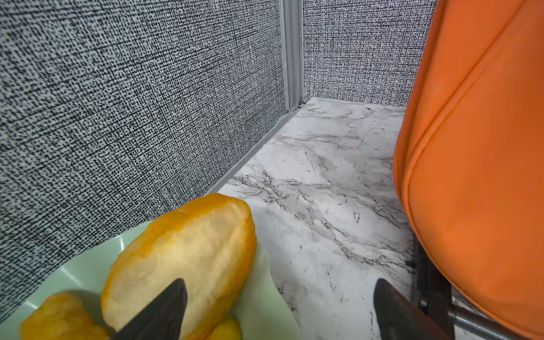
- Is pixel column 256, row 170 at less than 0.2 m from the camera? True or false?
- false
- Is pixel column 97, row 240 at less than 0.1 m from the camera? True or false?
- false
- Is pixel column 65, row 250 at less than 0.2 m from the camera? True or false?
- false
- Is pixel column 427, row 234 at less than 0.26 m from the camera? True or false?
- true
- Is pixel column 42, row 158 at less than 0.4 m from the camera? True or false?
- true
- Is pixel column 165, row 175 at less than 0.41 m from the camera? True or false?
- true
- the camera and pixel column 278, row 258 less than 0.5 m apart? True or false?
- true
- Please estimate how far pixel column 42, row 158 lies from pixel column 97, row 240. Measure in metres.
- approximately 0.109 m
